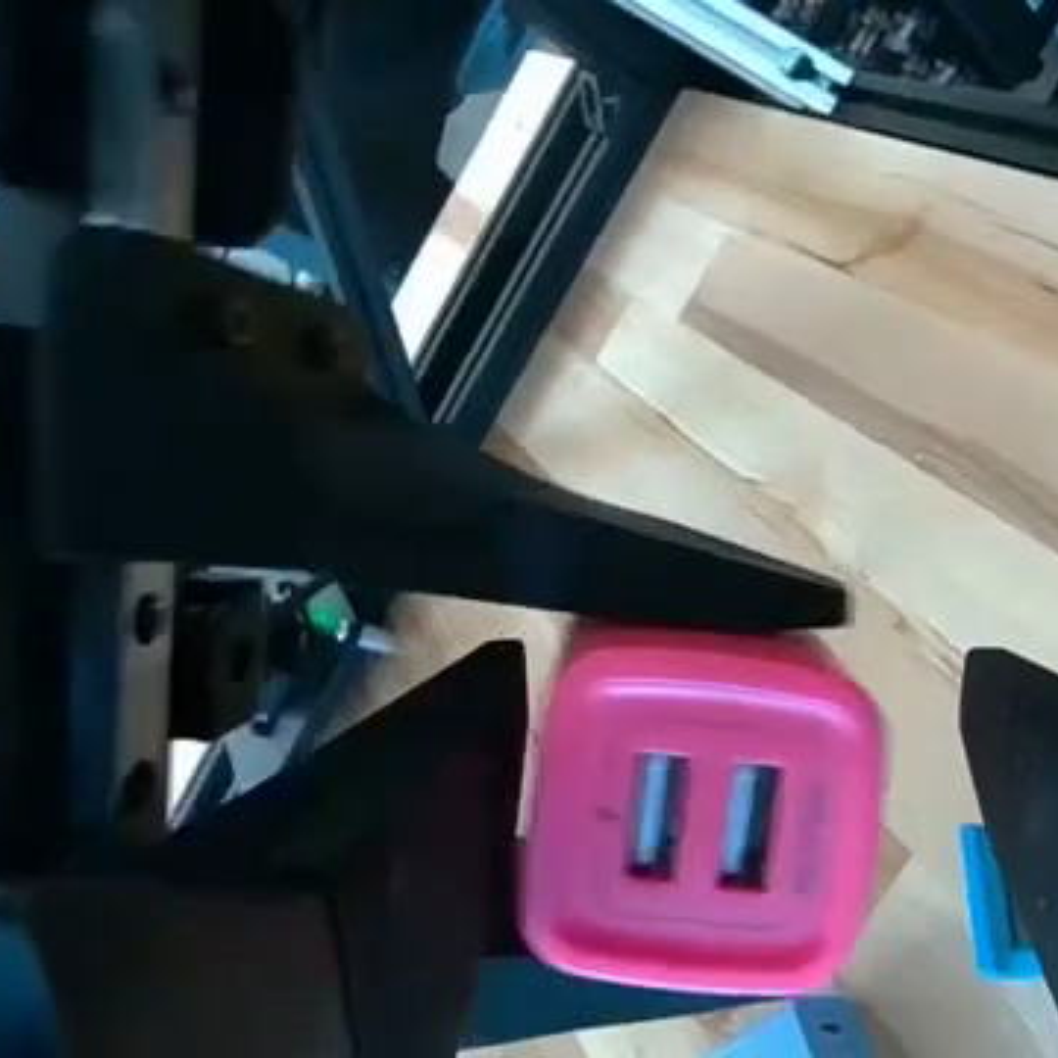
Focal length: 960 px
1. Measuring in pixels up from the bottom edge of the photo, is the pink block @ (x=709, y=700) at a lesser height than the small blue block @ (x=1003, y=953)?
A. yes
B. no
B
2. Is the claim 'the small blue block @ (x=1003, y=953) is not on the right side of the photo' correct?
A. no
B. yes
A
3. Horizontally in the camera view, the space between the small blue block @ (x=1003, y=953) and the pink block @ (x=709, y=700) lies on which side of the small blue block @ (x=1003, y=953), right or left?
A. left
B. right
A
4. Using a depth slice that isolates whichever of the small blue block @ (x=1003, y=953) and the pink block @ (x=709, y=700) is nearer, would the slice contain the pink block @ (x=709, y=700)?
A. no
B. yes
B
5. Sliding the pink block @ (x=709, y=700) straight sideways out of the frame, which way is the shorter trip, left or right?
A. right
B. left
A
